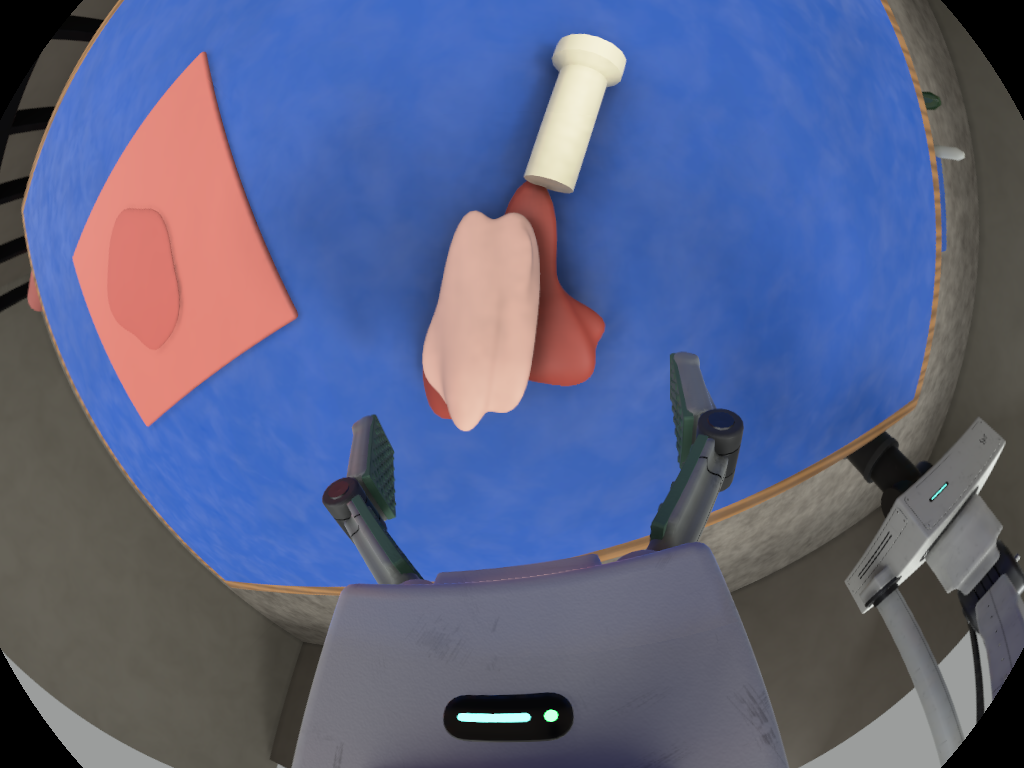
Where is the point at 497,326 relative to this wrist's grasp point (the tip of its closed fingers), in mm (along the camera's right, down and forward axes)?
(-13, -41, 23)

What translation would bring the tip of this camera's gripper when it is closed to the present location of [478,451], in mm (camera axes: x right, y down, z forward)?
(-33, 46, 129)

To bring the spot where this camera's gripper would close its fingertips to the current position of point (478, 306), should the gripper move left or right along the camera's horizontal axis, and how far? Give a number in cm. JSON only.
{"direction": "left", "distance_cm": 2.3}

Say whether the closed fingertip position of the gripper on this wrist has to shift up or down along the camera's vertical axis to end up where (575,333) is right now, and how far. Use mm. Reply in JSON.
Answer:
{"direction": "up", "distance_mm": 40}

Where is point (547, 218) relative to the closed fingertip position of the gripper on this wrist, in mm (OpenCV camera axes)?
(15, -104, 23)

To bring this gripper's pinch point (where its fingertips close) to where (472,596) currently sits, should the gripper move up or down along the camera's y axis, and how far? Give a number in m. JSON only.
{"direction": "down", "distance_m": 0.028}

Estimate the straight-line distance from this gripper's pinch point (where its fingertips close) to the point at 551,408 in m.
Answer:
0.112

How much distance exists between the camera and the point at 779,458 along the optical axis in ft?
0.989

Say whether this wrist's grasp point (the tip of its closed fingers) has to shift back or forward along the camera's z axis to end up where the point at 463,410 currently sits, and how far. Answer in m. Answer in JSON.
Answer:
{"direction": "forward", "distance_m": 0.038}

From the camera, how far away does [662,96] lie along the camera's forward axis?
0.514 ft

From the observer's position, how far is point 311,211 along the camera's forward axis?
0.632 ft

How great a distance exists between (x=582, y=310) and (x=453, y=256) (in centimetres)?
8.1

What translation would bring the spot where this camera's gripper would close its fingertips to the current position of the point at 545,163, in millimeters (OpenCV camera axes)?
(12, -123, -6)

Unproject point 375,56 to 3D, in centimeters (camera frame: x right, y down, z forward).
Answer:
(-8.9, -21.5, 14.2)

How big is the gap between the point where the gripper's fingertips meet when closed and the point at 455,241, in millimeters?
97

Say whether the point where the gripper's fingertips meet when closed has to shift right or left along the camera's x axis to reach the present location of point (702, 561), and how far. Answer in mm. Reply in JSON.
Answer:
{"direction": "right", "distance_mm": 28}

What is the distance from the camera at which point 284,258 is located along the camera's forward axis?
8.15 inches

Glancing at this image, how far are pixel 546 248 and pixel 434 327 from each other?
79 millimetres

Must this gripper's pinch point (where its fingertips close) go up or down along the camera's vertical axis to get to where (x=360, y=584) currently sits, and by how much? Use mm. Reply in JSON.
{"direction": "down", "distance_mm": 32}

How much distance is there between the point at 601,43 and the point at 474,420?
0.754ft
